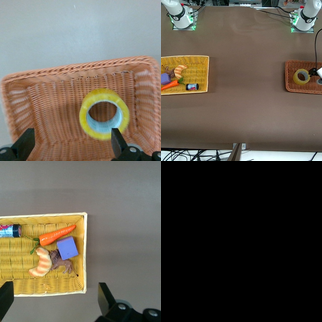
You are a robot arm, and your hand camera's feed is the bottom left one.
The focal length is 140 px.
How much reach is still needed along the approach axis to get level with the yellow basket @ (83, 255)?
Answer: 327 millimetres
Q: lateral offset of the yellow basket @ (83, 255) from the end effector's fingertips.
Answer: 71 millimetres to the right
